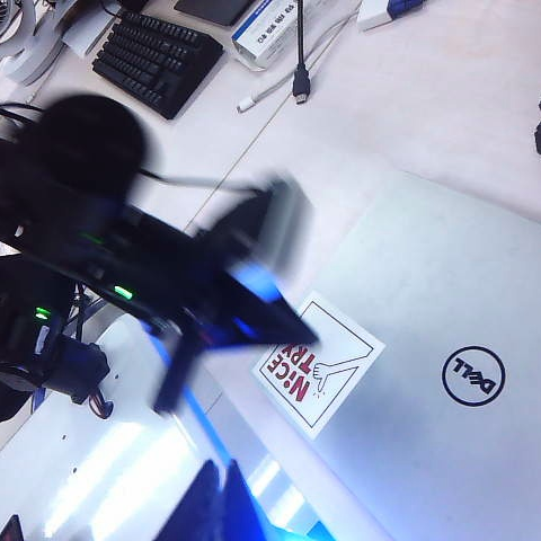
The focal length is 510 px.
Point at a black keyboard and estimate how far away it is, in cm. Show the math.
Pixel: (158, 59)
Edges: (131, 94), (176, 25)
Size in pixels = sqrt((176 - 131)**2 + (94 - 25)**2) = 82 px
Physical size ~ 13.3 cm
Depth = focal length * physical size / size in pixels = 510 * 13.3 / 82 = 82.7 cm
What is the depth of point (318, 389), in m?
0.406
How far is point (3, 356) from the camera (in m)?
0.489
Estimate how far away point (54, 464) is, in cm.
58.4
